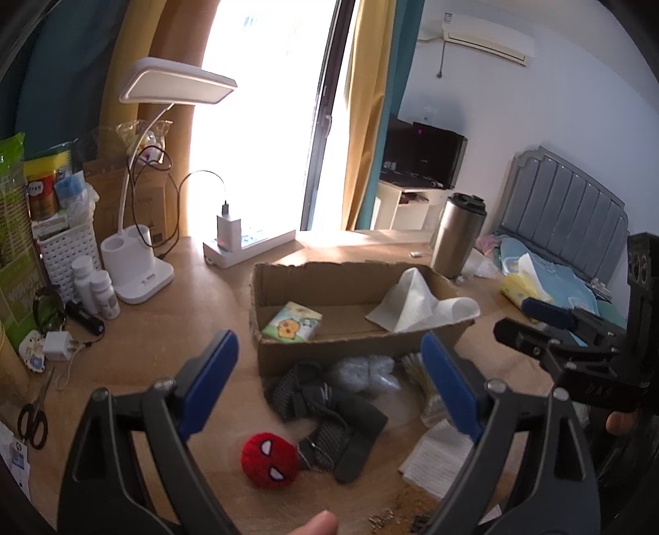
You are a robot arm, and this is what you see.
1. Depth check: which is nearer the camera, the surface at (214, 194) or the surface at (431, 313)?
The surface at (431, 313) is closest.
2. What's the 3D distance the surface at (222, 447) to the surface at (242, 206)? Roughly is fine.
Roughly 128 centimeters in a straight line.
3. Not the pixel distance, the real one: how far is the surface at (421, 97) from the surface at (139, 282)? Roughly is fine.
Looks like 233 centimeters.
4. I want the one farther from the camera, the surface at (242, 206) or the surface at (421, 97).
The surface at (421, 97) lies farther out.
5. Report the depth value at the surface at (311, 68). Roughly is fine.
That's 105 centimeters.
